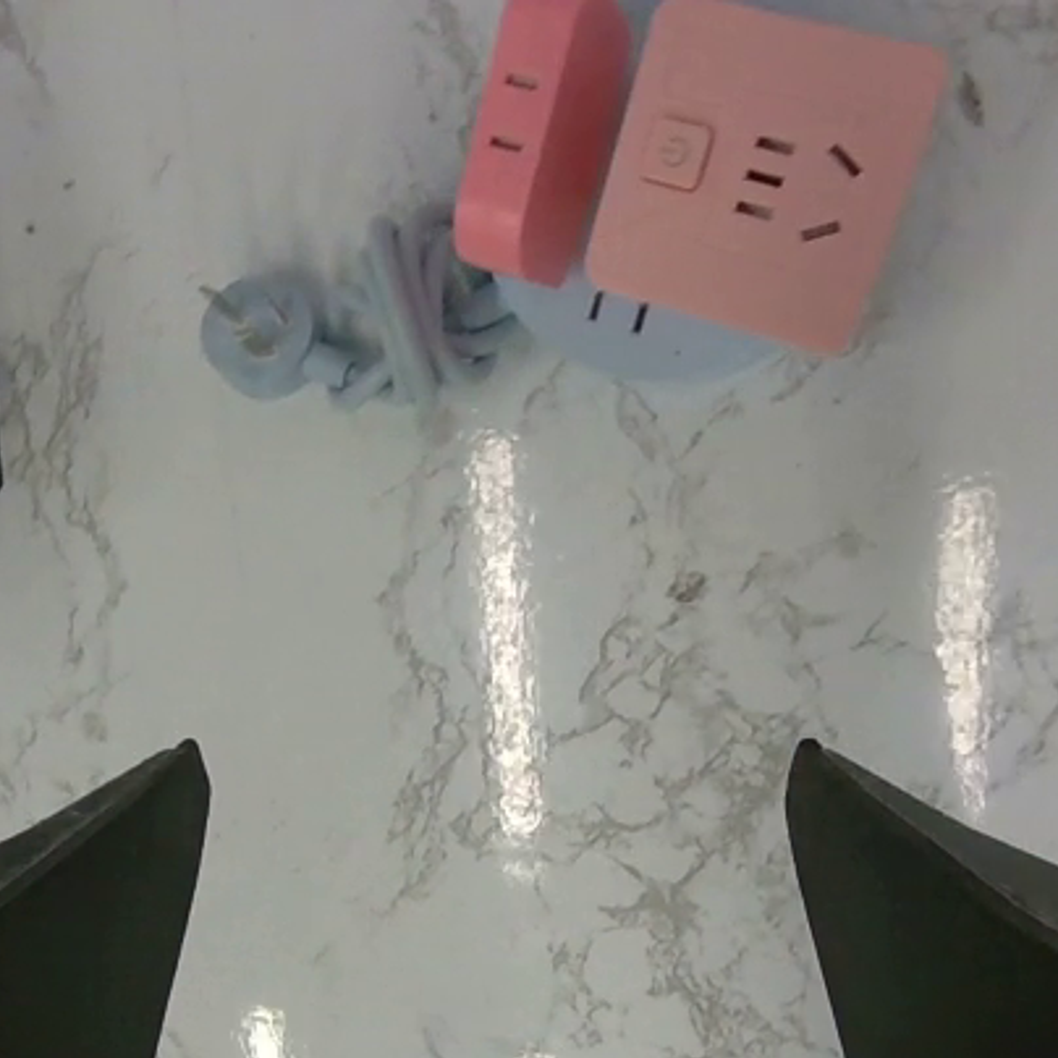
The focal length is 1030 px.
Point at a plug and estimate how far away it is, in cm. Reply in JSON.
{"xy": [779, 132], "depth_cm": 20.4}
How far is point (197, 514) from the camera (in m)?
0.372
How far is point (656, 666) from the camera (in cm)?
33.0
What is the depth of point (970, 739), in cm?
30.4
